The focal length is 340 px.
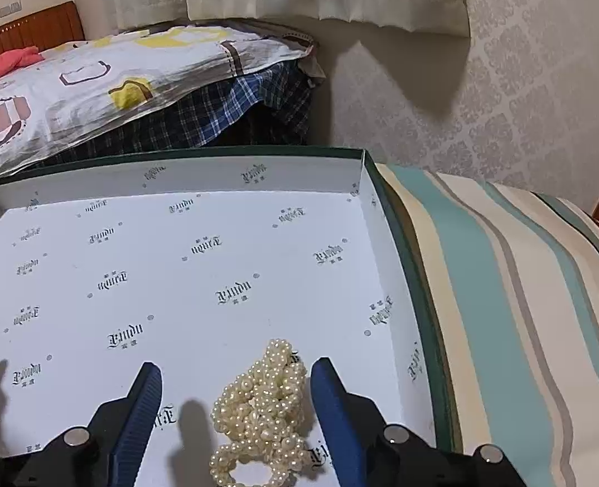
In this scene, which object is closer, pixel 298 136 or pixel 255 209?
pixel 255 209

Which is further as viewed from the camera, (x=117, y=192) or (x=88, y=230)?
(x=117, y=192)

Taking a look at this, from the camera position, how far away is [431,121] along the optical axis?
2.163ft

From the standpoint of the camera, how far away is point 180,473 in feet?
0.326

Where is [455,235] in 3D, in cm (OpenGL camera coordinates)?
(10.6, 0.8, -21.5)

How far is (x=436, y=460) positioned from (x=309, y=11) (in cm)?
81.0

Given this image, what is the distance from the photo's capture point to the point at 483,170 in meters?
0.622

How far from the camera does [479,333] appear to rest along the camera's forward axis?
15.9cm

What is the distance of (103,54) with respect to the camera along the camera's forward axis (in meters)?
0.653

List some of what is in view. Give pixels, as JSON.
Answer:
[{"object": "cream pearl necklace", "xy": [265, 425]}, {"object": "striped cloth", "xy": [552, 350]}]

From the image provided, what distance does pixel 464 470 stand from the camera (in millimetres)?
64

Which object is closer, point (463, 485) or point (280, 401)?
point (463, 485)

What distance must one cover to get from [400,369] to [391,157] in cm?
71.8

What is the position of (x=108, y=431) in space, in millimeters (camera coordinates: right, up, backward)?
(-46, -47, -66)

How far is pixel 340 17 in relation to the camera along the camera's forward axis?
63.1cm

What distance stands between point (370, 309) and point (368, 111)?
70.3 cm

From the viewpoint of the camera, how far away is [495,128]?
55.9 cm
